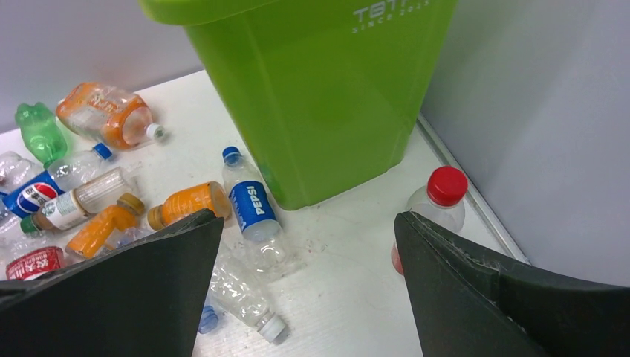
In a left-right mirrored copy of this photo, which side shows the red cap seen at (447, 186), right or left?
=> Left
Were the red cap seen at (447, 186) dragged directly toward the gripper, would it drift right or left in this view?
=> Left
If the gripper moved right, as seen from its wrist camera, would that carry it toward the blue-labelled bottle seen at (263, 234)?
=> No
